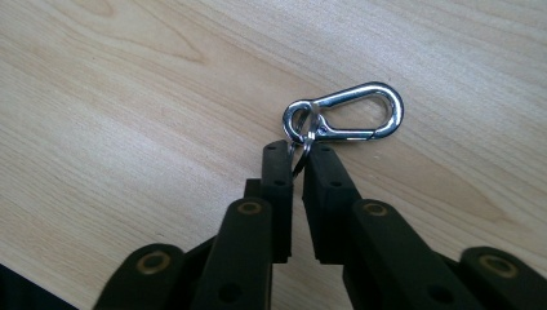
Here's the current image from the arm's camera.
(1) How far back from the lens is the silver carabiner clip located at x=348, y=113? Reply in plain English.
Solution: The depth is 11.8 cm.
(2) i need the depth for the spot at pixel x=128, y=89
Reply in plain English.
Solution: About 12.7 cm.
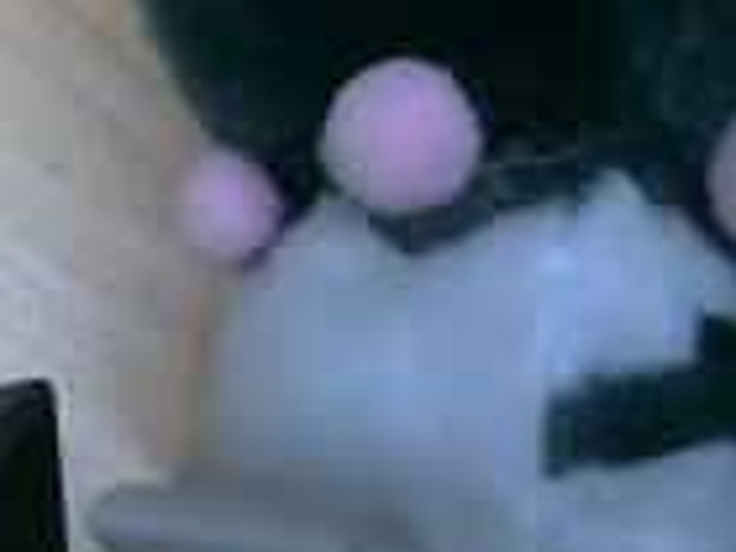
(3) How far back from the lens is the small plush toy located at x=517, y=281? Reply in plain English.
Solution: The depth is 8.7 cm.
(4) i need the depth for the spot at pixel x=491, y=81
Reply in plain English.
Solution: About 8.8 cm.
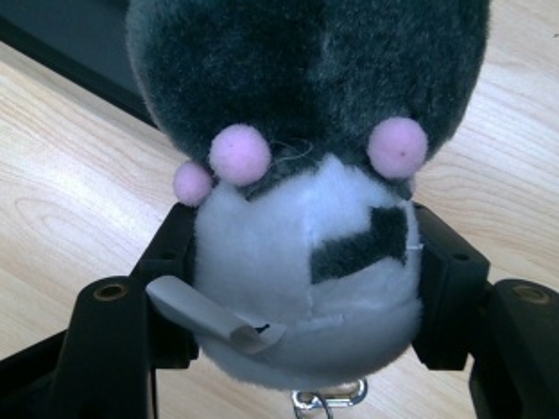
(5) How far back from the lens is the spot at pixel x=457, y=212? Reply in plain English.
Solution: The depth is 24.0 cm.
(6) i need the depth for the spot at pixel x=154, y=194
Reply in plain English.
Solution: About 24.7 cm.
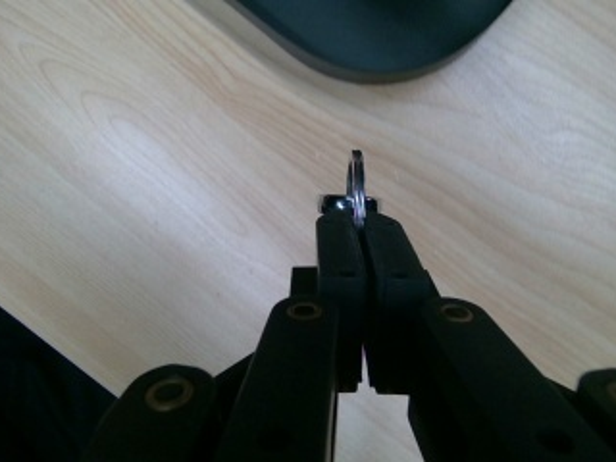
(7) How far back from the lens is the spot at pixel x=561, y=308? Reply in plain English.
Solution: The depth is 23.5 cm.
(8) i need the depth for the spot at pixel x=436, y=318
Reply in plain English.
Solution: About 7.1 cm.
